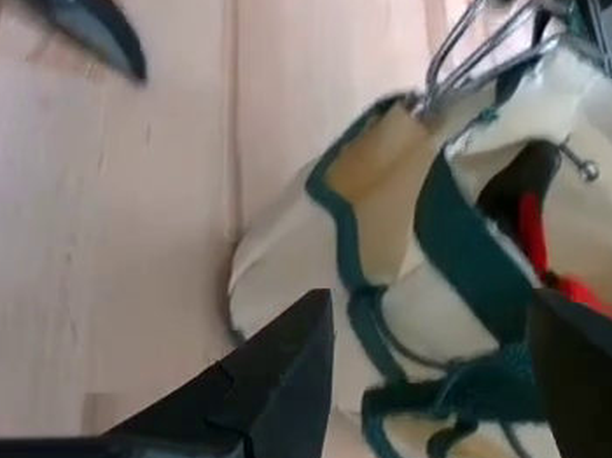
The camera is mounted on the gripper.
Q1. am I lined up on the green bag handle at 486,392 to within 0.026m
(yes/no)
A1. no

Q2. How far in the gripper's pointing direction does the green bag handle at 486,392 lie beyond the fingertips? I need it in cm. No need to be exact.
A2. 2cm

